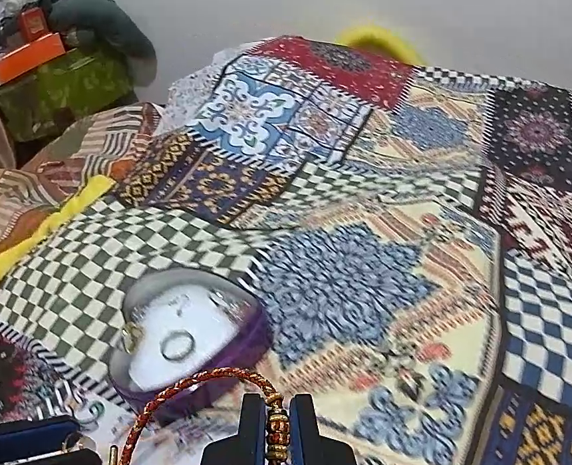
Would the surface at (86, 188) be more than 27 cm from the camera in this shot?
yes

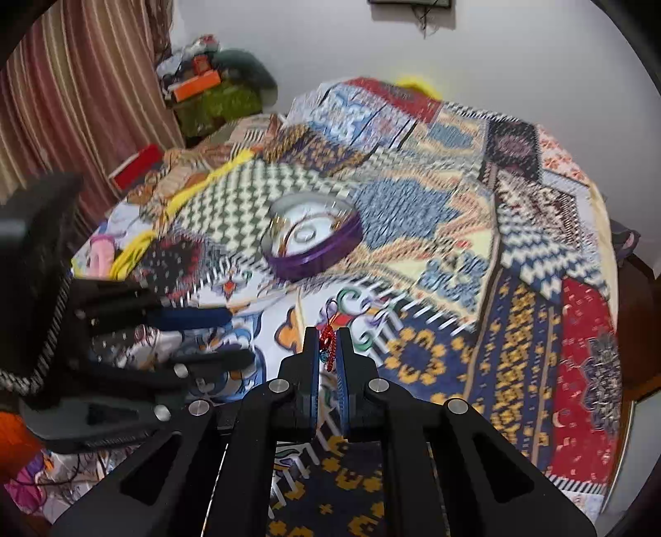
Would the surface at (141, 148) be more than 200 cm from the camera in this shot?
no

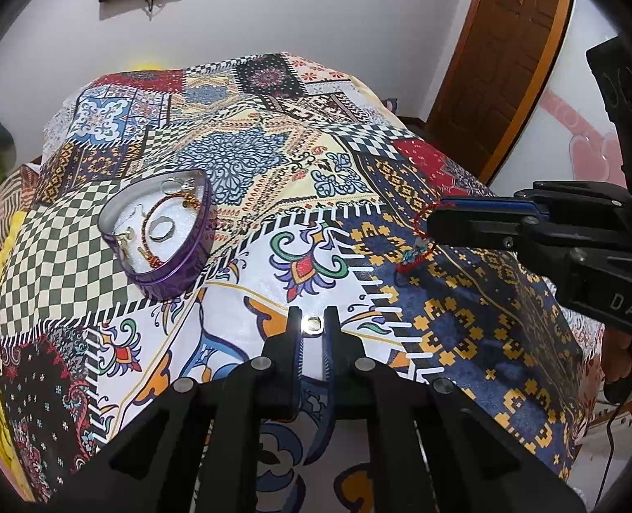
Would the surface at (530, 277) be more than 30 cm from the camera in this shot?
no

